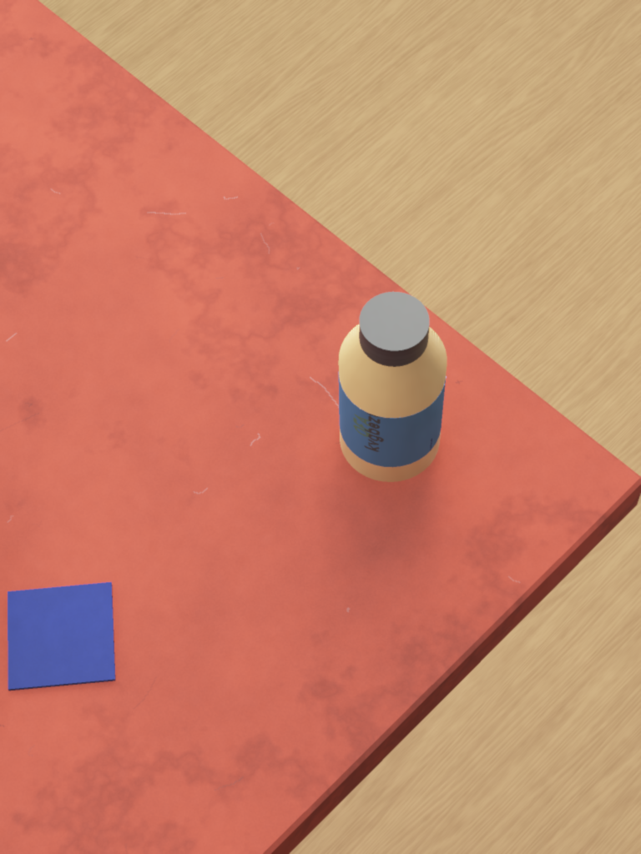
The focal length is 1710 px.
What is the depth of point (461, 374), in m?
0.83
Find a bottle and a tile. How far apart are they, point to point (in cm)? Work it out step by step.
Bottle: pixel (391, 389), depth: about 73.8 cm
Tile: pixel (60, 636), depth: about 76.6 cm
Offset in the image plane: about 18.4 cm
Depth offset = 76.6 - 73.8 = 2.8 cm
Total distance = sqrt(offset in the image plane^2 + depth offset^2) = sqrt(18.4^2 + 2.8^2) = 18.6 cm
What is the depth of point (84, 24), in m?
2.00
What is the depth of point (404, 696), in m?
0.75
